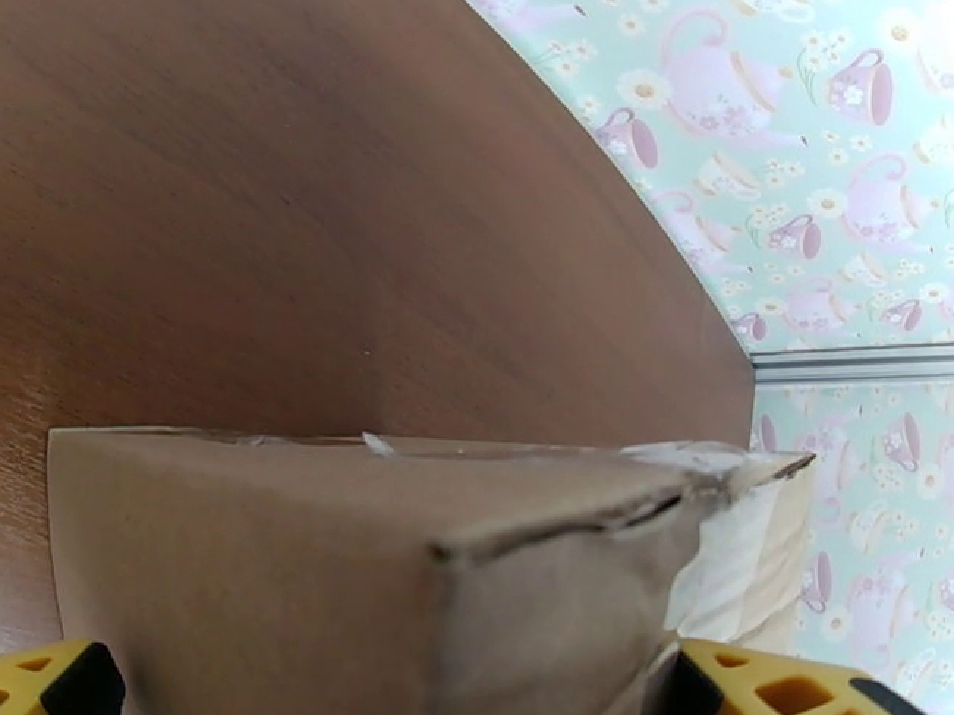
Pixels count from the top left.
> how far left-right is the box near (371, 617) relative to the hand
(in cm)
0.4 to the left
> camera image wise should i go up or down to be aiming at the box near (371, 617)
up
